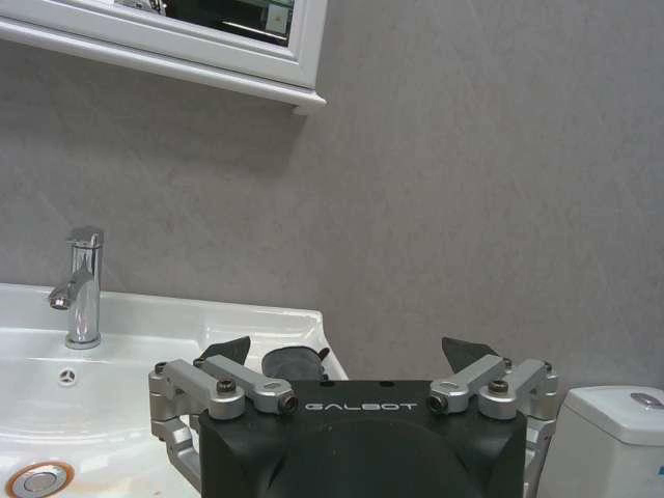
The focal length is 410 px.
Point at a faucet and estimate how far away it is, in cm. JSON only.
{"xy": [86, 256], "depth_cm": 60.9}
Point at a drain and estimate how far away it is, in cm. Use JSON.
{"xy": [39, 479], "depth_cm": 53.8}
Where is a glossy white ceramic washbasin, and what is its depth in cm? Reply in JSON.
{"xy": [75, 410], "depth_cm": 60.2}
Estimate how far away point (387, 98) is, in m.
0.774
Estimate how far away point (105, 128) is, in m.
0.664
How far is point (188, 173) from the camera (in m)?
0.711
